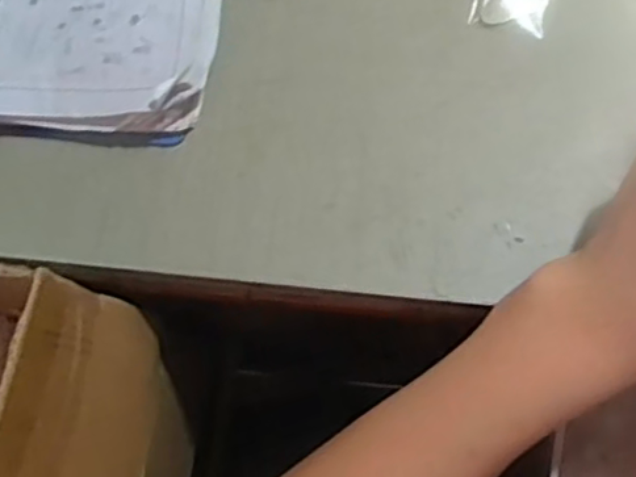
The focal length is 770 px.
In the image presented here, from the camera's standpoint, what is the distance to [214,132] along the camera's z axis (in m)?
0.381

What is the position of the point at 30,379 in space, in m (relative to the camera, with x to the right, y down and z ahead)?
(-0.109, 0.053, 0.321)

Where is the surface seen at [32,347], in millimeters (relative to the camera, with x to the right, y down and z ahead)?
(-108, 41, 321)

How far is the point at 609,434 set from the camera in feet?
1.438

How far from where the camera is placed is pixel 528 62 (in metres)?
0.370

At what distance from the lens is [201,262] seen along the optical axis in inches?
14.24

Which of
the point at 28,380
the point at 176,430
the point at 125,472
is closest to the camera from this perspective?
the point at 28,380

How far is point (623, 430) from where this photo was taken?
0.436 m

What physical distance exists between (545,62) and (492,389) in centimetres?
16.6

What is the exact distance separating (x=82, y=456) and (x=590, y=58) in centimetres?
29.9

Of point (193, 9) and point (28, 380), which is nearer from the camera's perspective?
point (28, 380)

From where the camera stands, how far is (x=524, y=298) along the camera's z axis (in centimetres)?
31.2

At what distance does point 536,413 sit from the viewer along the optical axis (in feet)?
0.991

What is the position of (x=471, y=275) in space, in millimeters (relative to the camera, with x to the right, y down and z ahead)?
(69, 16, 342)

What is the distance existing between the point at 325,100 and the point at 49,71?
13.1 cm

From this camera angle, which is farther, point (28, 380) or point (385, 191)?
point (385, 191)

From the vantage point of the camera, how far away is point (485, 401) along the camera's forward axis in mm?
312

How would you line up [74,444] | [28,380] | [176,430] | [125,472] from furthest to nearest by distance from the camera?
[176,430], [125,472], [74,444], [28,380]

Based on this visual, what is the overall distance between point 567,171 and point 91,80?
23.0cm

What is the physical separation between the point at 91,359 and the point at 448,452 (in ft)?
0.527

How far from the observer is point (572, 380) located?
0.296 meters

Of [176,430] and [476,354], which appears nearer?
[476,354]

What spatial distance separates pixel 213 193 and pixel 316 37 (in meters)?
0.095
